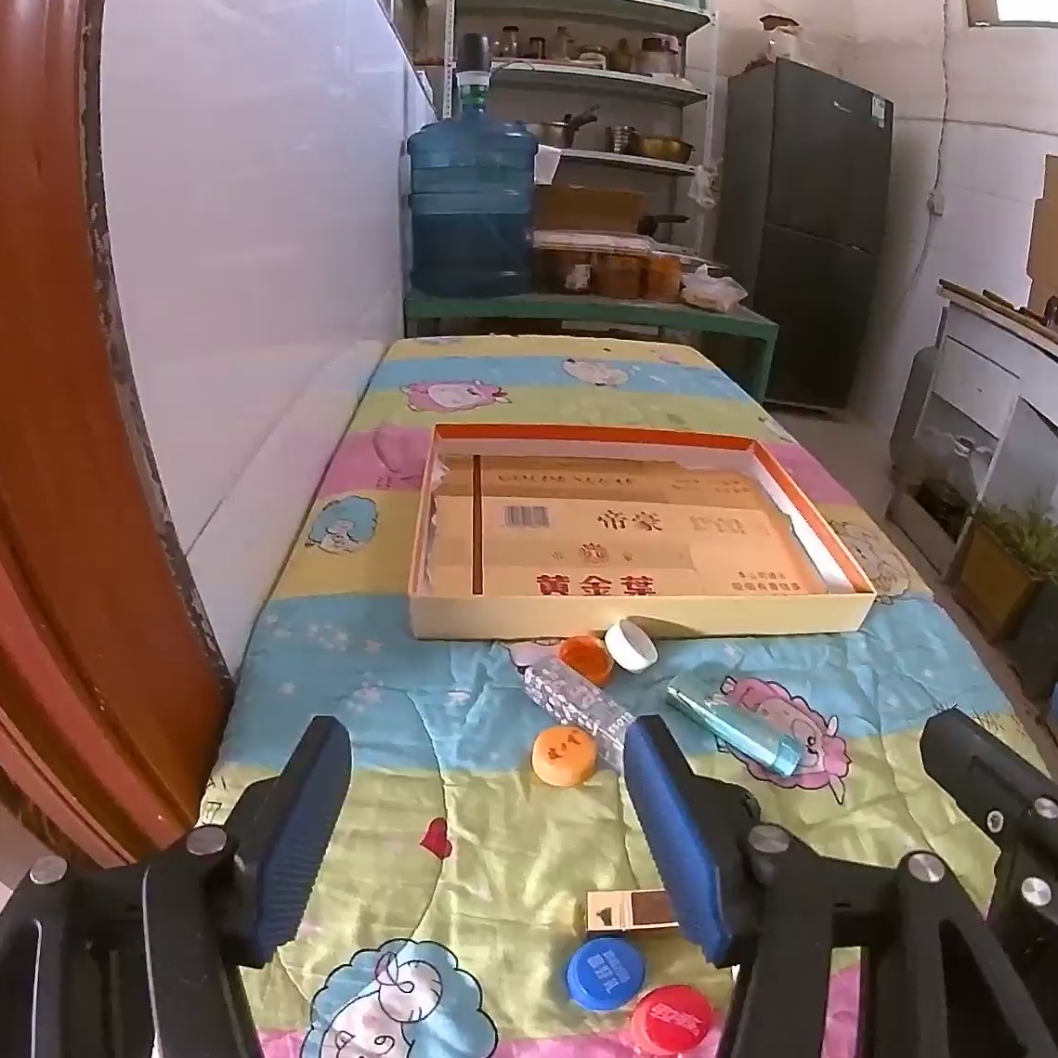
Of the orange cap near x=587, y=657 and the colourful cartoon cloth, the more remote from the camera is the orange cap.
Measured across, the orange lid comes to 0.032 metres.
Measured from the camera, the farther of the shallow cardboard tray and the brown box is the shallow cardboard tray.
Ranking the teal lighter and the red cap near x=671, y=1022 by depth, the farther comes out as the teal lighter.
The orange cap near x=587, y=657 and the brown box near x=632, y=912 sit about 0.144 metres from each other.
